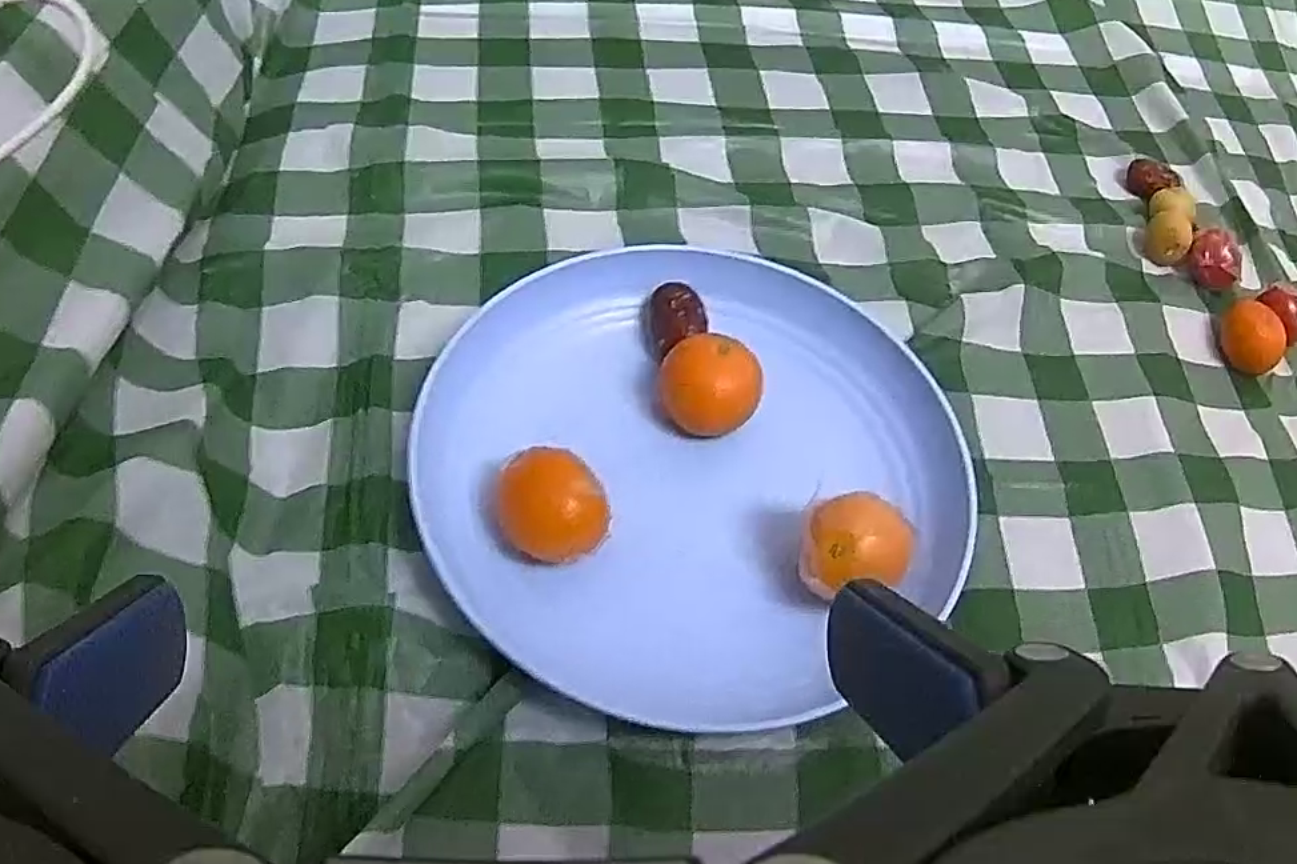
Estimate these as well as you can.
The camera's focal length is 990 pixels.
**Question:** Is the orange fruit near (x=709, y=374) too wide to fit in the gripper, which opens to 2 cm? Answer yes or no.
**Answer:** yes

**Question:** To bring the dark red date-like fruit near (x=672, y=307) over to the light blue plate near (x=687, y=626), does the robot need to move it down or up in the image?
**Answer:** down

**Question:** which way does the orange fruit near (x=709, y=374) move in the image to get to the light blue plate near (x=687, y=626), up or down?
**Answer:** down

